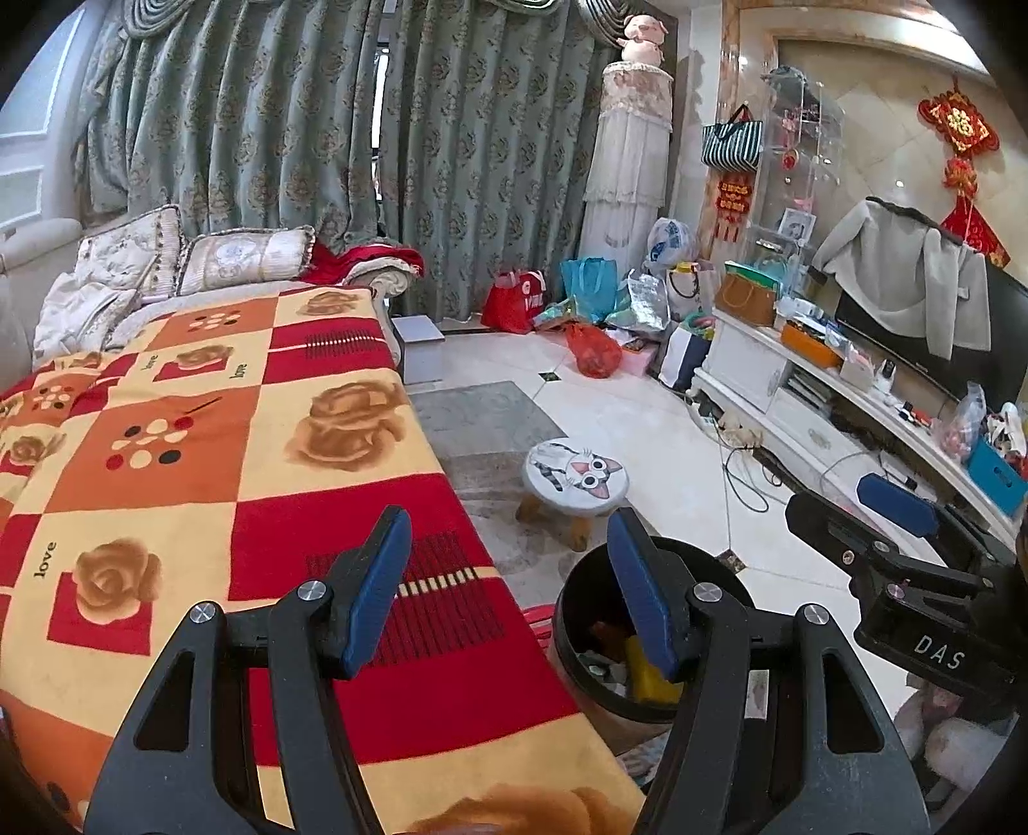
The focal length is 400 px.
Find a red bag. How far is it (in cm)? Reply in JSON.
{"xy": [597, 354], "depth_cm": 184.7}
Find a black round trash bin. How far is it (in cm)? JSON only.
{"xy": [590, 595], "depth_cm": 40.7}
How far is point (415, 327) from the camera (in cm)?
161.5
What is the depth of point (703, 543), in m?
1.01
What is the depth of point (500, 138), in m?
1.82
